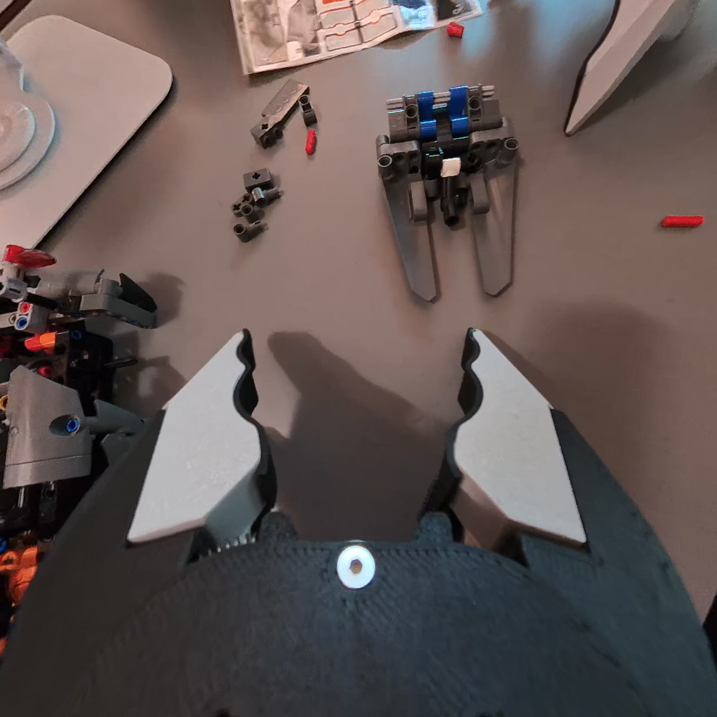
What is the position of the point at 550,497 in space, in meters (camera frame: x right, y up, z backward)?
(0.040, -0.029, -0.063)

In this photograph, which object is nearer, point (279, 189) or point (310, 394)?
point (310, 394)

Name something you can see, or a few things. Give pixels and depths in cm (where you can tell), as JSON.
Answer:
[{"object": "larger car build", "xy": [50, 372]}, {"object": "tabletop", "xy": [582, 388], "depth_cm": 13.8}]

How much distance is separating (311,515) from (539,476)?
10.6 centimetres

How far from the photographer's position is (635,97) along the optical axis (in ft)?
0.55

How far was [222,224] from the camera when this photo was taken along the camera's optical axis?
0.18m

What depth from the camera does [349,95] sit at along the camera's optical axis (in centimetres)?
19.3

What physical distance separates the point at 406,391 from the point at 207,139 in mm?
210

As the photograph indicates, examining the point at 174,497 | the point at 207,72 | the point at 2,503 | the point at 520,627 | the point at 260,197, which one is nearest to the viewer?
the point at 520,627

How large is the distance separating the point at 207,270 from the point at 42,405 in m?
0.10

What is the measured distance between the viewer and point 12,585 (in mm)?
127

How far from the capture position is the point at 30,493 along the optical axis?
0.13 metres

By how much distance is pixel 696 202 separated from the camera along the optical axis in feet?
0.49

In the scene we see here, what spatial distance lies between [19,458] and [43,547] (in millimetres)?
43

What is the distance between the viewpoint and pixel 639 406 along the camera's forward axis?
0.436ft

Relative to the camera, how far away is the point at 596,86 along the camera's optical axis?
0.490ft

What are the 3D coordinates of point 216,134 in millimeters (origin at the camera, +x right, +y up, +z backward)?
(-94, 149, -199)

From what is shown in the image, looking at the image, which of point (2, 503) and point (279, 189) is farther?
point (279, 189)
